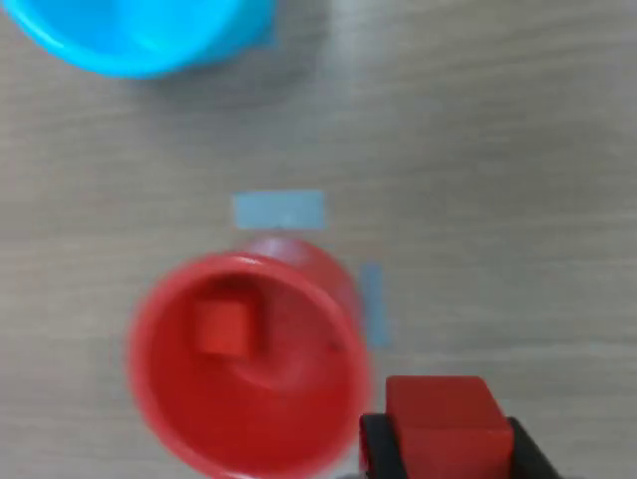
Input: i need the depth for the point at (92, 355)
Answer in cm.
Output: 32.7 centimeters
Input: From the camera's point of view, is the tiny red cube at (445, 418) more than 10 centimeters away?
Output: yes
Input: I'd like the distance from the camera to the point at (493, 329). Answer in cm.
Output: 29.0 centimeters
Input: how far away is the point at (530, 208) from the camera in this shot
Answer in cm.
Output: 27.5 centimeters
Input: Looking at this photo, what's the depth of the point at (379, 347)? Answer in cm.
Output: 30.1 centimeters
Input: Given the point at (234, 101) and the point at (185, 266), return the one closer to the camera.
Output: the point at (185, 266)
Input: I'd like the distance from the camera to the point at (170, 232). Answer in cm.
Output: 30.4 centimeters
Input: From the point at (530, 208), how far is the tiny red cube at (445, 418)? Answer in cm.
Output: 15.9 centimeters
